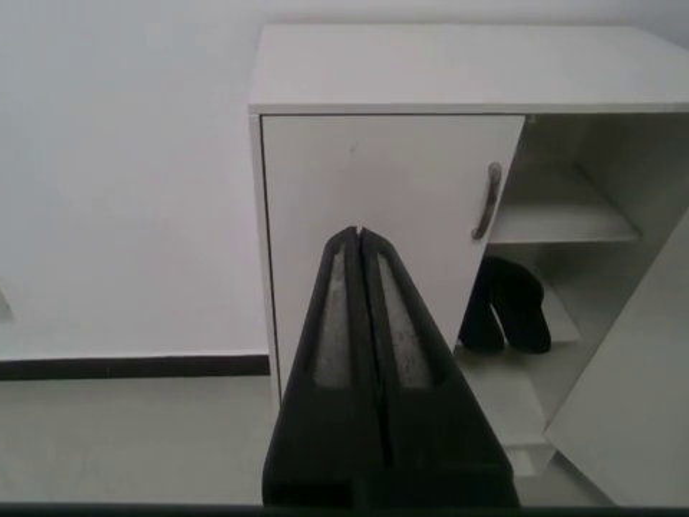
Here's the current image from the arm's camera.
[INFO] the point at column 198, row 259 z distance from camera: 80.1 centimetres
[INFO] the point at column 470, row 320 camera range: 71.8 centimetres
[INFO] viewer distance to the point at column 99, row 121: 63.5 centimetres
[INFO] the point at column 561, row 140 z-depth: 72.6 centimetres
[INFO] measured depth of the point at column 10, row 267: 77.5 centimetres
